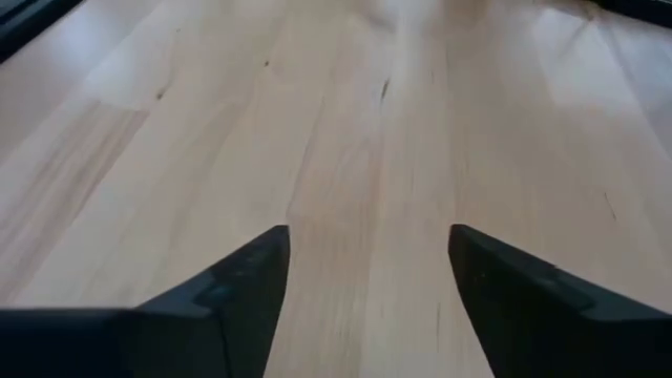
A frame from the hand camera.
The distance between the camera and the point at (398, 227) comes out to 187 millimeters.
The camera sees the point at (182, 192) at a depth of 173 millimeters.
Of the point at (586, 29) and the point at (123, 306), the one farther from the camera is the point at (586, 29).
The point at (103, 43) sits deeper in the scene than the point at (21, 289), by 90 millimeters.
